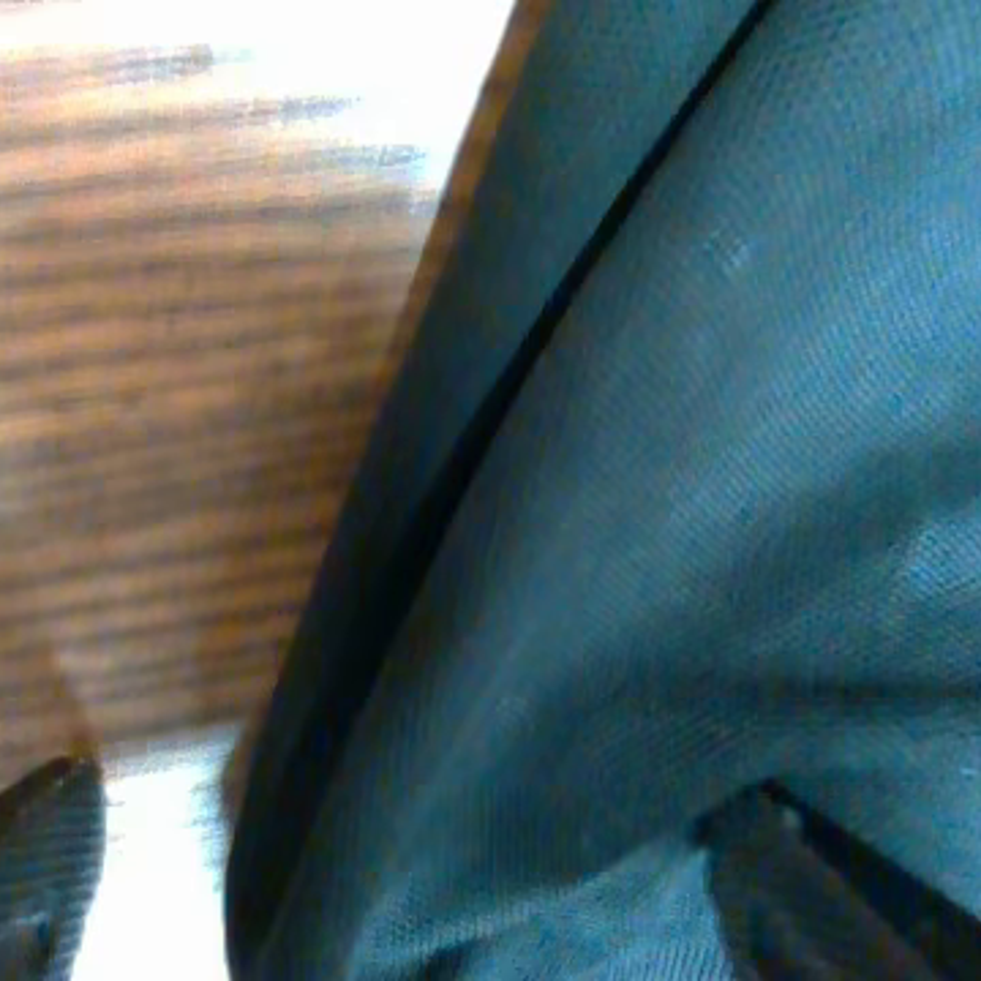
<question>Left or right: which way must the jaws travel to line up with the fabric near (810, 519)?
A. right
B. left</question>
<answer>A.</answer>
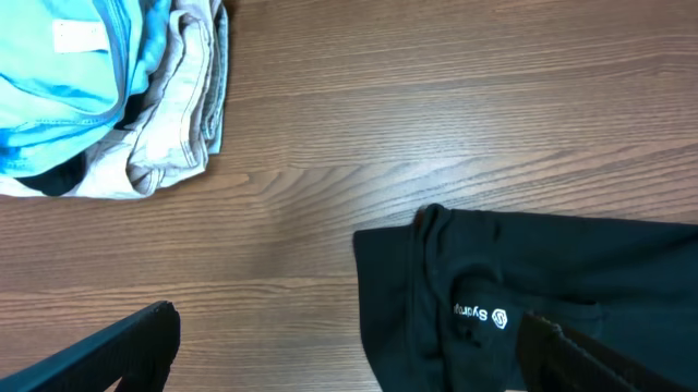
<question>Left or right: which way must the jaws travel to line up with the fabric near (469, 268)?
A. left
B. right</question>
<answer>B.</answer>
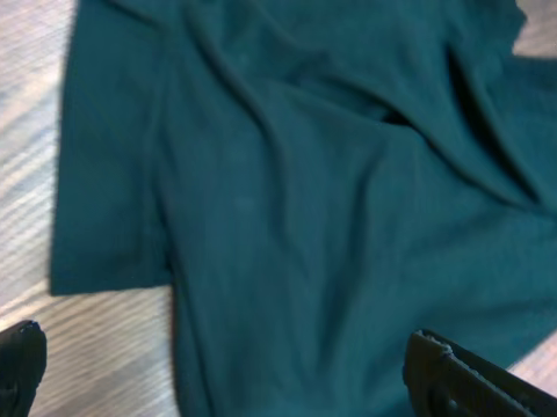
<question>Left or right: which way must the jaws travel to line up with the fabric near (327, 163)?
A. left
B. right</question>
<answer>B.</answer>
